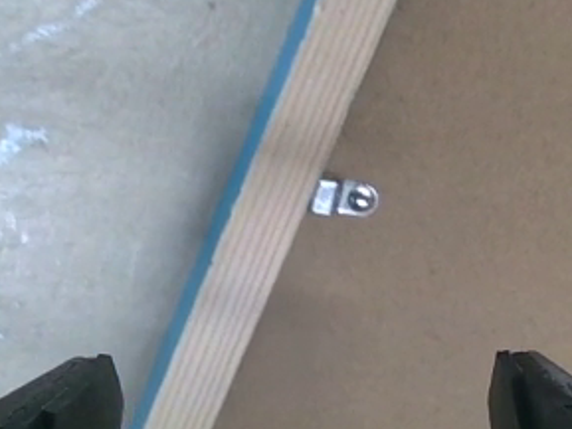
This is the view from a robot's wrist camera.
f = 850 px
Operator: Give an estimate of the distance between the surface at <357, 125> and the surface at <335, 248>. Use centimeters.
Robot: ~3 cm
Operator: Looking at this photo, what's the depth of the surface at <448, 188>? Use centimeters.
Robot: ~20 cm
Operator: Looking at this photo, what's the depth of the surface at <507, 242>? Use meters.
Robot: ~0.21 m
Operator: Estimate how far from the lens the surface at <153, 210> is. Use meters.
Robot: ~0.20 m
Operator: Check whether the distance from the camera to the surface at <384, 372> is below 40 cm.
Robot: yes
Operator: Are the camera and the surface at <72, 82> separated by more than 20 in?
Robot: no
